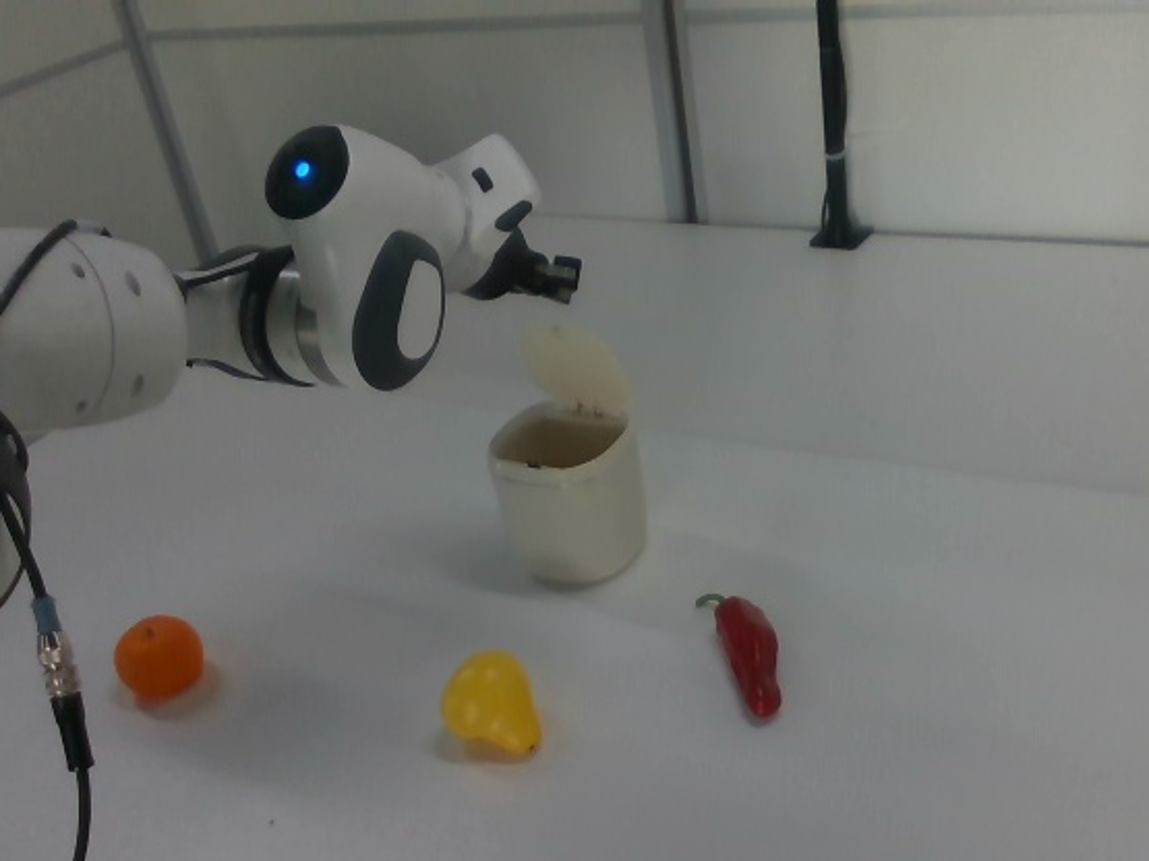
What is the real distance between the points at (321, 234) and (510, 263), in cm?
20.6
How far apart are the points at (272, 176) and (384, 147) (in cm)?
7.9
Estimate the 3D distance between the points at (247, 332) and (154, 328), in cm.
22.1
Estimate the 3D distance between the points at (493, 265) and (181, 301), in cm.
33.8
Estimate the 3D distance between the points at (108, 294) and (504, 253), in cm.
39.7
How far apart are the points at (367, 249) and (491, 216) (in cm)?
12.5
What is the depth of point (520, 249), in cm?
103.7
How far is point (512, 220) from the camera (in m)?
0.98
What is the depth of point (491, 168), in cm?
96.7
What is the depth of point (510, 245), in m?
1.02
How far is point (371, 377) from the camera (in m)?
0.89
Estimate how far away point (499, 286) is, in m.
1.04
